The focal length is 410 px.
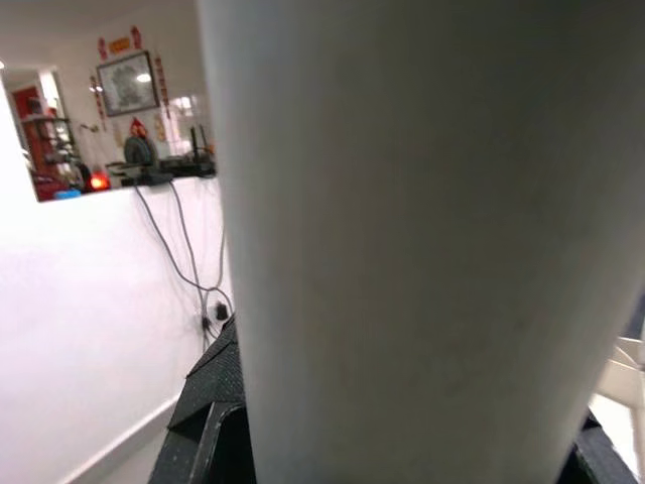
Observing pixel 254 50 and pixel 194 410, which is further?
pixel 194 410

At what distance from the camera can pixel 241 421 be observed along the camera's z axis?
0.213 ft

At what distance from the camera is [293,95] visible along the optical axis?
1.63 inches

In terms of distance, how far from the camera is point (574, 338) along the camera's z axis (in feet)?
0.159

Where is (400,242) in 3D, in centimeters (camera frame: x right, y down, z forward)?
(0.8, 0.1, 4.3)

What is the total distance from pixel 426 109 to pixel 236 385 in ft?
0.173

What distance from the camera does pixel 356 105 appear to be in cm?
4.0

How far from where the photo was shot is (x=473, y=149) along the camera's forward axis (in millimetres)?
39

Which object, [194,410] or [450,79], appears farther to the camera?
[194,410]

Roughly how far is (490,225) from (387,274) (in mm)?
12

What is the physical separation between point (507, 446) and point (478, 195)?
0.036 metres

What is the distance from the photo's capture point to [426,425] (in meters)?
0.052

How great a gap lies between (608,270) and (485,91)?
0.025 m

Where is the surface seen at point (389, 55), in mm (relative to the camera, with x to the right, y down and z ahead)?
(6, -17, 38)

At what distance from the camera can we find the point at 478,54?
0.120ft

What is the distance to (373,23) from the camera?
0.037 meters

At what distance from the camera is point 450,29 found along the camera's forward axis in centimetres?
3.6

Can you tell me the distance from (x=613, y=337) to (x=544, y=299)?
1.6cm

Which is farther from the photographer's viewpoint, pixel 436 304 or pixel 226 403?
pixel 226 403

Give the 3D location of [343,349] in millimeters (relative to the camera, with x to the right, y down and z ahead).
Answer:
(3, 14, 50)
